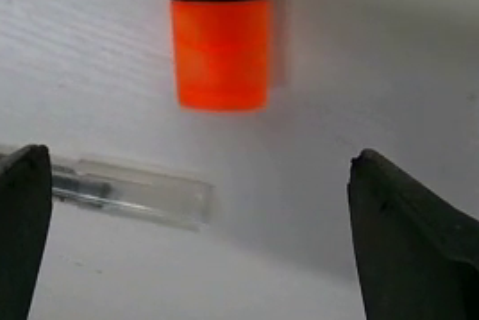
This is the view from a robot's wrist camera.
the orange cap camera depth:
7.3in
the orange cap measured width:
1.0in
